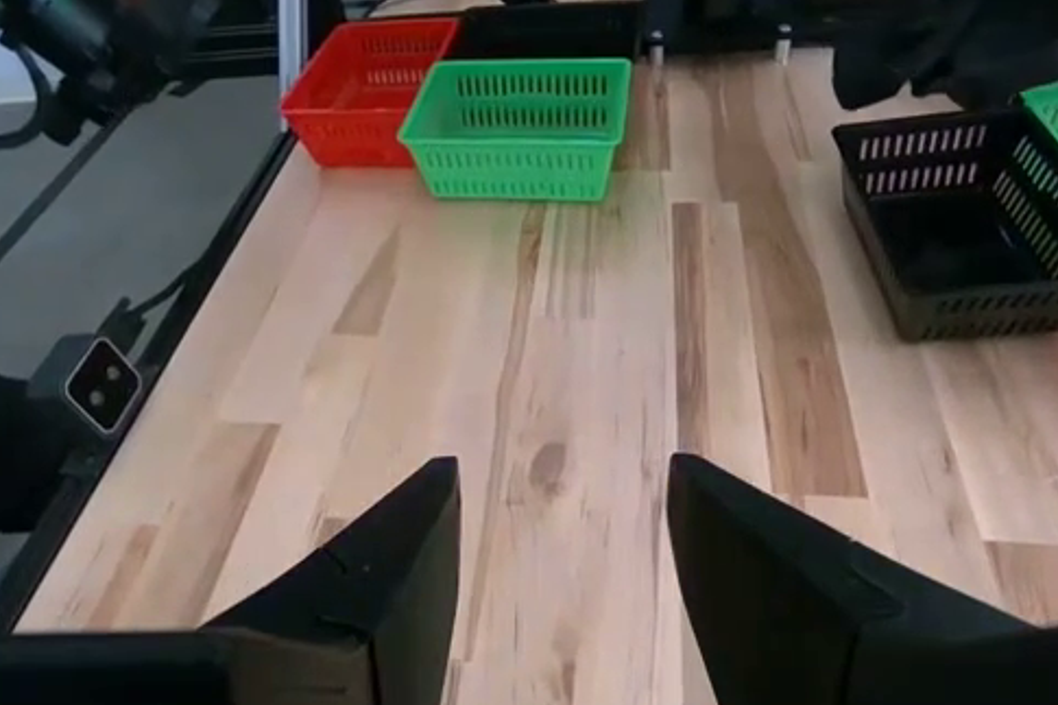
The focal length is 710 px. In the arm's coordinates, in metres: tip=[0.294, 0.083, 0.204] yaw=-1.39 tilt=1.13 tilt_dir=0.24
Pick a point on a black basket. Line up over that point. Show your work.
Black basket: at (1002, 249)
Where the gripper would land: below the image
Error right in the image: about 0.267 m
Error up in the image: about 0.280 m
Image right, in the arm's axes = (cos(yaw), sin(yaw)) = (cos(-1.39), sin(-1.39)) = (0.180, -0.984)
Image up, in the arm's axes = (-sin(yaw), cos(yaw)) = (0.984, 0.180)
Move = error right * image right + error up * image up = 0.267 * (0.180, -0.984) + 0.280 * (0.984, 0.180) = (0.324, -0.212) m
Goal = tip + move = (0.294, 0.083) + (0.324, -0.212) = (0.618, -0.129) m
Distance to move = sqrt(0.324^2 + (-0.212)^2) = 0.387 m
Lined up already (within 0.02 m)? 0.387 >= 0.02, so no
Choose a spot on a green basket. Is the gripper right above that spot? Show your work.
Green basket: at (502, 156)
Where the gripper would land: below the image
Error right in the image: about -0.030 m
Error up in the image: about 0.371 m
Image right, in the arm's axes = (cos(yaw), sin(yaw)) = (cos(-1.39), sin(-1.39)) = (0.180, -0.984)
Image up, in the arm's axes = (-sin(yaw), cos(yaw)) = (0.984, 0.180)
Move = error right * image right + error up * image up = -0.030 * (0.180, -0.984) + 0.371 * (0.984, 0.180) = (0.360, 0.096) m
Goal = tip + move = (0.294, 0.083) + (0.360, 0.096) = (0.654, 0.179) m
Distance to move = sqrt(0.360^2 + 0.096^2) = 0.373 m
Lined up (within 0.02 m)? 0.373 >= 0.02, so no
